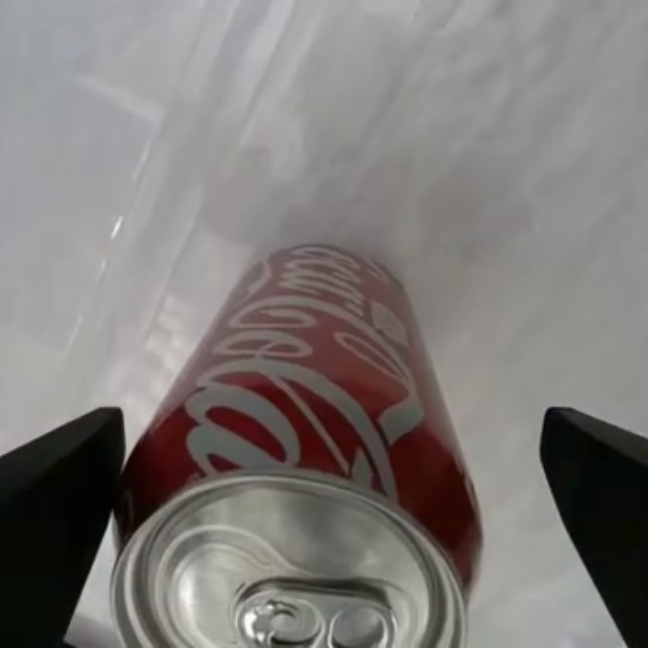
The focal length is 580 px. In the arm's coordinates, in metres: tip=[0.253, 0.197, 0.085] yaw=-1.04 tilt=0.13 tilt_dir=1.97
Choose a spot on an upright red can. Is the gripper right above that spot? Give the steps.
Upright red can: at (314, 458)
Spot straight below the gripper: (327, 431)
Offset right in the picture: about -0.001 m
Offset up in the picture: about 0.009 m, ignoring height (the point only appears below the landing spot because of the viewpoint)
Picture right, in the arm's axes = (cos(yaw), sin(yaw)) = (cos(-1.04), sin(-1.04)) = (0.506, -0.862)
Picture up, in the arm's axes = (-sin(yaw), cos(yaw)) = (0.862, 0.506)
Move = offset right * picture right + offset up * picture up = -0.001 * (0.506, -0.862) + 0.009 * (0.862, 0.506) = (0.007, 0.005) m
Goal = tip + move = (0.253, 0.197) + (0.007, 0.005) = (0.260, 0.202) m
Distance to move = sqrt(0.007^2 + 0.005^2) = 0.009 m
Lined up (within 0.02 m)? 0.009 < 0.02, so yes
